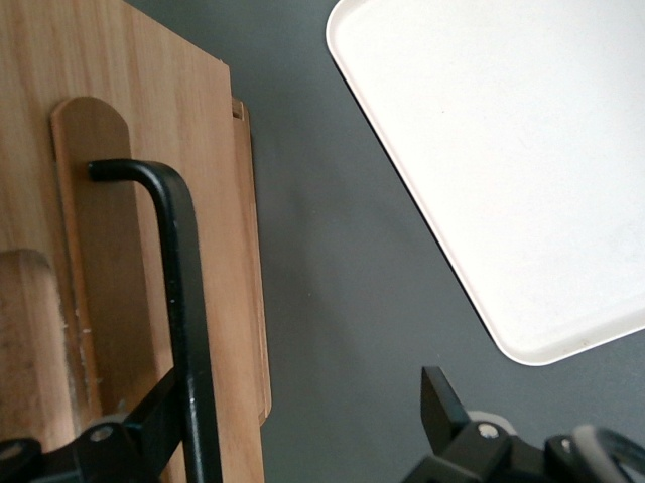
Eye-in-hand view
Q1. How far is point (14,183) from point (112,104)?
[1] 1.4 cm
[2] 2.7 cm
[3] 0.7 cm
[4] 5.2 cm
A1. 4

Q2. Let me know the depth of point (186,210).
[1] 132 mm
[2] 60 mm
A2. 1

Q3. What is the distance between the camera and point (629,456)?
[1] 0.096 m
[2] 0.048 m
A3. 1

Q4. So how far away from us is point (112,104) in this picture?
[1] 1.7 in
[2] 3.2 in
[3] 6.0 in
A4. 3

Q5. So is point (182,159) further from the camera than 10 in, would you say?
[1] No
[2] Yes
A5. 1

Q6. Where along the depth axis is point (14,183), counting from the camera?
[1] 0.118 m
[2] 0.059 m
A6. 1

